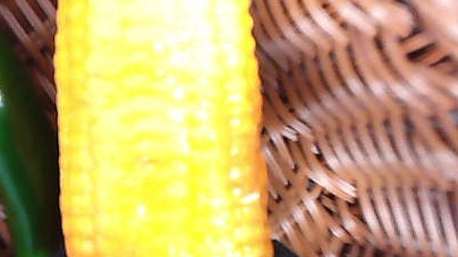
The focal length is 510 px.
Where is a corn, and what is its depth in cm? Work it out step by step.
Location: (159, 99)
Opposite edges: (60, 141), (259, 126)
Size in the image = √((259 − 60)² + (141 − 126)²) = 200 px
True size ≈ 4.1 cm
Distance from the camera = focal length × true size / size in the image = 510 × 4.1 / 200 = 10.5 cm
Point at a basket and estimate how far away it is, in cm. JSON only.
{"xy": [396, 69], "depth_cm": 11.5}
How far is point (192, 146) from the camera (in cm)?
9.7
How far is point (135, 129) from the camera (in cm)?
9.6
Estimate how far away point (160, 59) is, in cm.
9.6
